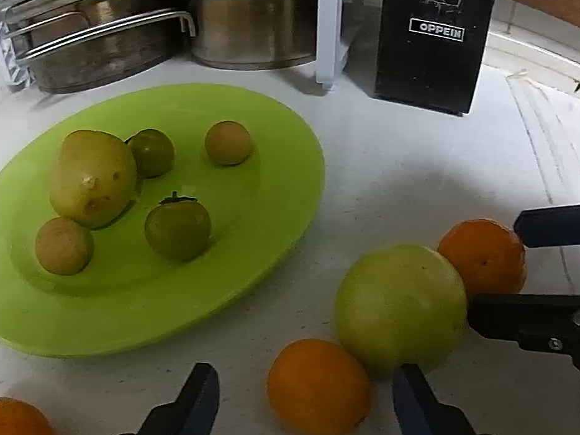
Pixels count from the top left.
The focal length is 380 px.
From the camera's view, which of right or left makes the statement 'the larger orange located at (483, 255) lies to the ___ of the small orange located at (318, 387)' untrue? left
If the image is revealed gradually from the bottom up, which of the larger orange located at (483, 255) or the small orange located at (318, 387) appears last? the larger orange
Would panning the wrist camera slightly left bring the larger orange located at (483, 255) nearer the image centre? no
